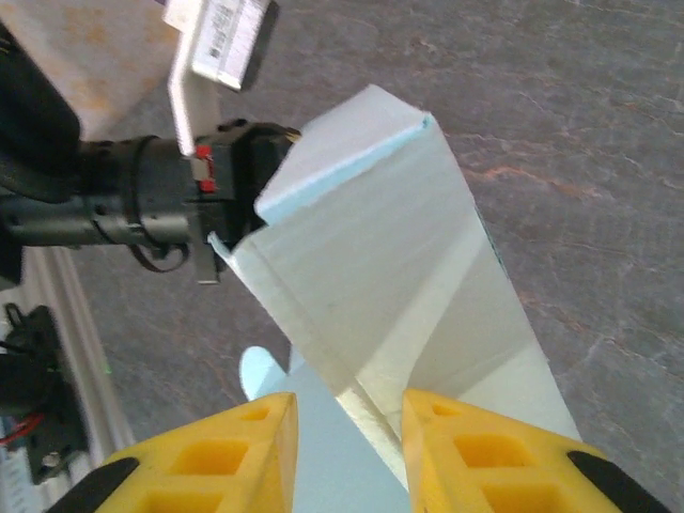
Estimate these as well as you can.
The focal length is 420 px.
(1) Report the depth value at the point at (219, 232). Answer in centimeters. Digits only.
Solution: 18.6
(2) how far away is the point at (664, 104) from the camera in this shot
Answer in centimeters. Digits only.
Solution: 32.8
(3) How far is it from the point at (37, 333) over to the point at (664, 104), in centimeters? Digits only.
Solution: 66.5
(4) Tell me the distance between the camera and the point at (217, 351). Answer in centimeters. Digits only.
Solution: 40.5
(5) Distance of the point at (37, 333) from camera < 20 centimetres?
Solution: No.
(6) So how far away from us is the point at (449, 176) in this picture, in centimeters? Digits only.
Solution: 7.9
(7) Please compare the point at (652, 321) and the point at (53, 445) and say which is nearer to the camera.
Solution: point at (652, 321)
